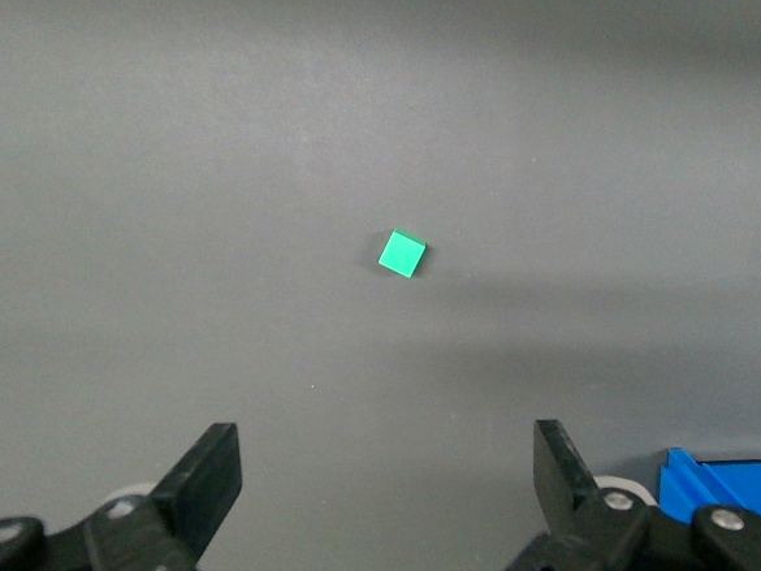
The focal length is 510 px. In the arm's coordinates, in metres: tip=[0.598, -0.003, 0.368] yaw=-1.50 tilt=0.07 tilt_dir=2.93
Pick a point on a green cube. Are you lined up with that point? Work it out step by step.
Green cube: at (402, 254)
Going straight down, the gripper lands at: (417, 269)
Error right in the picture ≈ -0.014 m
Error up in the picture ≈ 0.021 m
Picture right, in the arm's axes = (cos(yaw), sin(yaw)) = (cos(-1.50), sin(-1.50)) = (0.071, -0.997)
Picture up, in the arm's axes = (-sin(yaw), cos(yaw)) = (0.997, 0.071)
Move = error right × picture right + error up × picture up = -0.014 × (0.071, -0.997) + 0.021 × (0.997, 0.071) = (0.020, 0.015) m
Goal = tip + move = (0.598, -0.003) + (0.020, 0.015) = (0.618, 0.012) m
Length of the move = √(0.020² + 0.015²) = 0.025 m
Lined up (within 0.02 m)? 0.025 ≥ 0.02, so no
